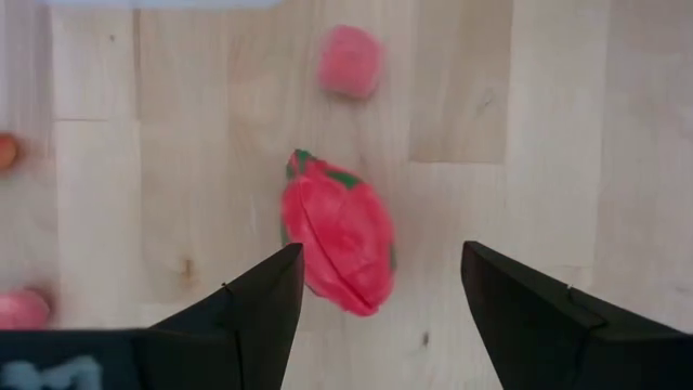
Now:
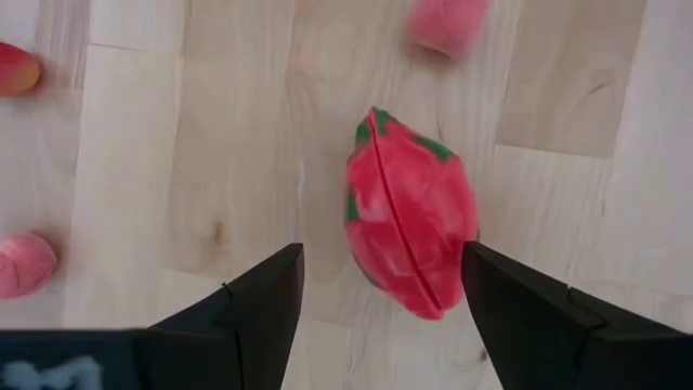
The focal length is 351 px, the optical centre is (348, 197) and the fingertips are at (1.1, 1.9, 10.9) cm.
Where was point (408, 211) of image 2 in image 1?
[327, 233]
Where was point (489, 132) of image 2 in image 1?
[403, 153]
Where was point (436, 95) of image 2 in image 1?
[355, 127]
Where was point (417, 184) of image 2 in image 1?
[333, 211]
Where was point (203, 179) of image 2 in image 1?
[169, 223]
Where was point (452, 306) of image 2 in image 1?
[380, 302]
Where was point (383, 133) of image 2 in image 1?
[304, 171]
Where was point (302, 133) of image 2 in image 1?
[248, 174]
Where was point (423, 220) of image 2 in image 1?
[341, 239]
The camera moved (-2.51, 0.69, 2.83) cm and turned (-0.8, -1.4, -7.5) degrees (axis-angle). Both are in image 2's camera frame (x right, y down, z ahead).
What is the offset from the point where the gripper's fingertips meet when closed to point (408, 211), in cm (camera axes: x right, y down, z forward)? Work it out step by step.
In image 1: (327, 233)
Lens distortion: small
Corrected for the turn = (327, 233) rotated by (0.8, 1.4, 7.5) degrees = (331, 226)
Disparity in x = 331 - 408 = -77 px
Pixels from centre = 331 - 348 = -17 px
Depth = (focal length * move right - pixels from centre * move ahead) / disparity = (351 * (-2.51) - (-17) * 2.83) / (-77) = (-881.01 - (-48.11)) / (-77) = -832.9 / (-77) = 10.8 cm
Right of the camera = (x - centre x) * depth / focal length = (408 - 348) * 10.8 / 351 = 1.8 cm
Down from the camera = (y - centre y) * depth / focal length = (211 - 197) * 10.8 / 351 = 0.4 cm
From the fingertips = (right, down, depth) - fingertips = (1.8, 0.4, 10.8) - (1.1, 1.9, 10.9) = (0.7, -1.5, -0.1) cm
If I closed now, would that point be between the fingertips? maybe
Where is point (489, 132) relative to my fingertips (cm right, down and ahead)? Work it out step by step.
In image 1: (403, 153)
Lens distortion: small
Corrected for the turn = (403, 153) rotated by (0.8, 1.4, 7.5) degrees = (418, 156)
Disparity in x = 418 - 489 = -71 px
Pixels from centre = 418 - 348 = 70 px
Depth = (focal length * move right - pixels from centre * move ahead) / disparity = (351 * (-2.51) - 70 * 2.83) / (-71) = (-881.01 - 198.1) / (-71) = -1079.11 / (-71) = 15.2 cm
Right of the camera = (x - centre x) * depth / focal length = (489 - 348) * 15.2 / 351 = 6.1 cm
Down from the camera = (y - centre y) * depth / focal length = (132 - 197) * 15.2 / 351 = -2.8 cm
From the fingertips = (right, down, depth) - fingertips = (6.1, -2.8, 15.2) - (1.1, 1.9, 10.9) = (5.0, -4.7, 4.3) cm
If I closed now, would that point be between the fingertips? no
